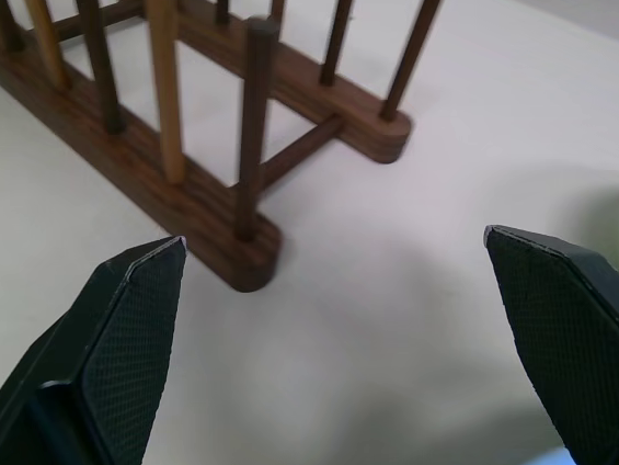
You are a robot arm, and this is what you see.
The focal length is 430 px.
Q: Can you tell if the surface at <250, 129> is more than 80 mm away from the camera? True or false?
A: true
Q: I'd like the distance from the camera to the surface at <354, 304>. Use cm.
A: approximately 16.3 cm
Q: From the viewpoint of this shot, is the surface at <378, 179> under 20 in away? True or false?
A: true
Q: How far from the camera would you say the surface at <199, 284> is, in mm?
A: approximately 161 mm
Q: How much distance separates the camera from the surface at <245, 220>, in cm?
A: approximately 14.6 cm
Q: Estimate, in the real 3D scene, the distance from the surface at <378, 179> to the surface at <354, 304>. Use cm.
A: approximately 7.3 cm
